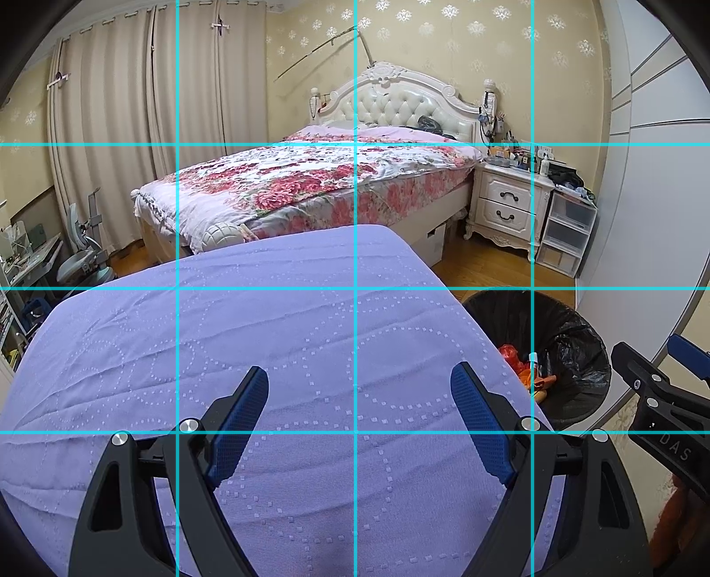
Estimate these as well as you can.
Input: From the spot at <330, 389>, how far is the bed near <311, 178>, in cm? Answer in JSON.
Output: {"result_cm": 69.2}
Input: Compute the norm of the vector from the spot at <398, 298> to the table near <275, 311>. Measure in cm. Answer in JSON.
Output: {"result_cm": 13.4}
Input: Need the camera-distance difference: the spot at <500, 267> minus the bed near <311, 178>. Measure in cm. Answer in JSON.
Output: {"result_cm": 77.2}
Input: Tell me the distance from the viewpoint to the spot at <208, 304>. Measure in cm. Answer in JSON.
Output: {"result_cm": 29.8}
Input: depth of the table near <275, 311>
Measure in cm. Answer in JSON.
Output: {"result_cm": 28.6}
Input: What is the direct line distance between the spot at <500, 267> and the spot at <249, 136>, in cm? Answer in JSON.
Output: {"result_cm": 285.6}
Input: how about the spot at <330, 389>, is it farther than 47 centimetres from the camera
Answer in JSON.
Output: {"result": false}
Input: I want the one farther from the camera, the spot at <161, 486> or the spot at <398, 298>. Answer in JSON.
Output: {"result": "spot at <398, 298>"}
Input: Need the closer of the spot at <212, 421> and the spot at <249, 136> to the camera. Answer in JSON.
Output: {"result": "spot at <212, 421>"}
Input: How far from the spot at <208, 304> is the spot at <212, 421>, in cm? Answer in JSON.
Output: {"result_cm": 26.4}
